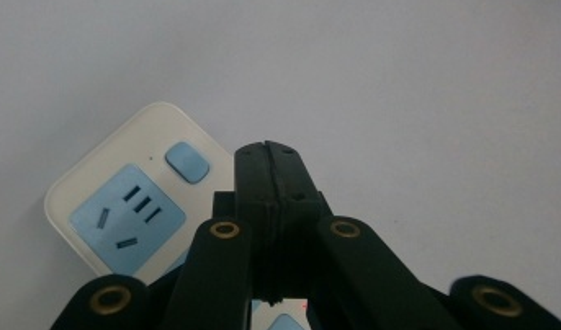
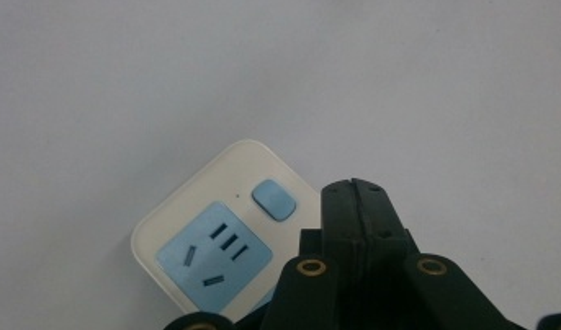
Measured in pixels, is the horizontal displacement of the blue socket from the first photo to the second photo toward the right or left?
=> right
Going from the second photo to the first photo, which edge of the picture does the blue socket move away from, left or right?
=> right
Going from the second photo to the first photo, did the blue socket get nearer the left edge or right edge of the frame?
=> left edge
